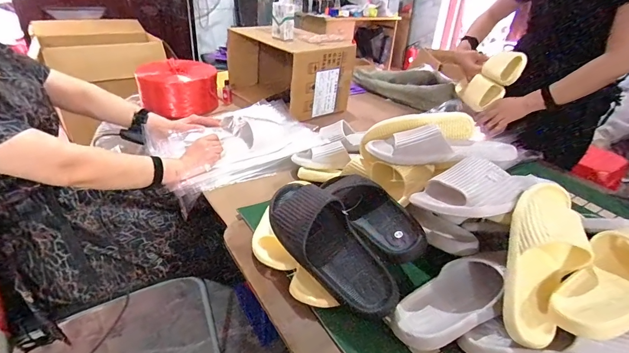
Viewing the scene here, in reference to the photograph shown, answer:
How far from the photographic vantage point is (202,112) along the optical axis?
1.207 m

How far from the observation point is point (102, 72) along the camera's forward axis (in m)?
2.383

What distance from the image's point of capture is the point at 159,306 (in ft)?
4.084

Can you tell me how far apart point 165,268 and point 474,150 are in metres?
0.754

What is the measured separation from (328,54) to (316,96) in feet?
0.474

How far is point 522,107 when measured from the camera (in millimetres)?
1046

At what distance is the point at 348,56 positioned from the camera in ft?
3.932

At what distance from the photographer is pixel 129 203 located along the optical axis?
0.878m

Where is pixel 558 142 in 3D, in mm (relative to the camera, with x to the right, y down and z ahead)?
(723, -101, 1030)

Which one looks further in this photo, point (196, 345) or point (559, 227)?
point (196, 345)

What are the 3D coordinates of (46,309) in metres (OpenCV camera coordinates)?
(-0.562, 0.279, 0.730)

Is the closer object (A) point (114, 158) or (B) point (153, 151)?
(A) point (114, 158)

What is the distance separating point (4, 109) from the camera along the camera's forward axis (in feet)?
2.069

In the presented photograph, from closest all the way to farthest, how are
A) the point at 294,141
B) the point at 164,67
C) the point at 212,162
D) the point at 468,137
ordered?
1. the point at 468,137
2. the point at 212,162
3. the point at 294,141
4. the point at 164,67

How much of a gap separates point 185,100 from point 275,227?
29.98 inches

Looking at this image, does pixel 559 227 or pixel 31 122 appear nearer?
pixel 559 227

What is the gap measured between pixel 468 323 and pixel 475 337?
0.028 m

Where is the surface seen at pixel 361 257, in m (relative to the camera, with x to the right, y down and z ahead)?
(0.073, 0.125, 0.537)

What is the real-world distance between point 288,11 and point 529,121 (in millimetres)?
811

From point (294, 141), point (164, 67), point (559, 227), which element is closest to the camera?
point (559, 227)

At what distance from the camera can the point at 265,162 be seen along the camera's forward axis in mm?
904

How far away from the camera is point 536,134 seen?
104.2cm

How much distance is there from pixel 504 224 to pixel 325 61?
0.761 metres
